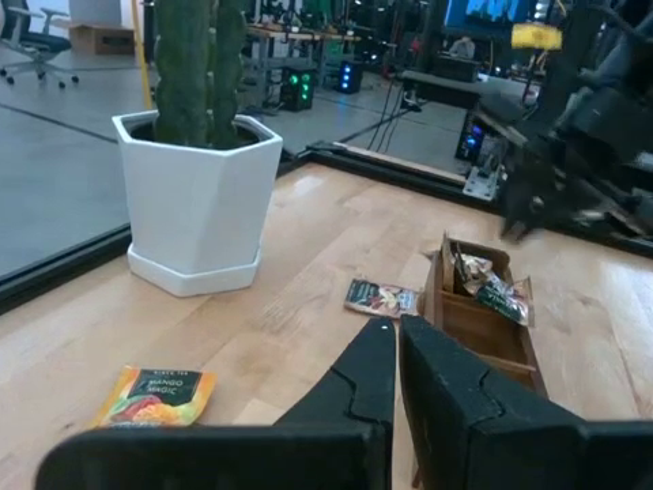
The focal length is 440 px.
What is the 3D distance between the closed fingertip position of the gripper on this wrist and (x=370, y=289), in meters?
0.349

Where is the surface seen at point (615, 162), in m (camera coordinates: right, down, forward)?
(0.221, -0.063, 0.322)

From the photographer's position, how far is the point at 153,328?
0.359m

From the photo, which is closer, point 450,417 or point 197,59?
point 450,417

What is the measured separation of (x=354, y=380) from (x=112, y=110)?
4.077m

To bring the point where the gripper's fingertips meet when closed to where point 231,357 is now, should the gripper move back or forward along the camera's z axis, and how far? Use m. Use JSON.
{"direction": "forward", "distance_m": 0.234}

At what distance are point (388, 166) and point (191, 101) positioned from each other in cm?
52.2

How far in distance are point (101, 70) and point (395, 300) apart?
5.027 m

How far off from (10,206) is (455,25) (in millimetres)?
2008

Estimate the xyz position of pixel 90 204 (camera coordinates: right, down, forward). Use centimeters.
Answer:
(-112.3, -19.1, 216.1)

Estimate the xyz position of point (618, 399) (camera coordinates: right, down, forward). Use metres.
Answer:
(0.250, 0.132, 0.359)

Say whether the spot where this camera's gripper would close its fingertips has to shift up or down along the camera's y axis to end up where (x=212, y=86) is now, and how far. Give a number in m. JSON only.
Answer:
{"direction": "up", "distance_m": 0.141}

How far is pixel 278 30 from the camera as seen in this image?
3366 mm

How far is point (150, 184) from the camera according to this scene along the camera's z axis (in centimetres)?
35.4

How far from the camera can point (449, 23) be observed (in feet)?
3.858

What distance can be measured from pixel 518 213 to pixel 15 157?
2.893 metres

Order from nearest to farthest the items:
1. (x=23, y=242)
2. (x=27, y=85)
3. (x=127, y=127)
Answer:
(x=127, y=127) < (x=23, y=242) < (x=27, y=85)

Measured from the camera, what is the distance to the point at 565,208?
346 mm

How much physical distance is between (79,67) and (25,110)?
1295mm

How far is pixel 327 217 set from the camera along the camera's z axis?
0.606 meters

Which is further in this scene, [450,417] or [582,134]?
[582,134]

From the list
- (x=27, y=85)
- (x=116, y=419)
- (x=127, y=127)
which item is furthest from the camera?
(x=27, y=85)

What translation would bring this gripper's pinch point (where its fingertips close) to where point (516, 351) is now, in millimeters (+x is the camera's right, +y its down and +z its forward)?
(128, 61, 217)

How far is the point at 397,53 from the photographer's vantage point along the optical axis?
13.172 ft

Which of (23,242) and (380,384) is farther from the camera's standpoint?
(23,242)

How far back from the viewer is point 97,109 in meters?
3.579

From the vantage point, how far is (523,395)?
6.3 cm
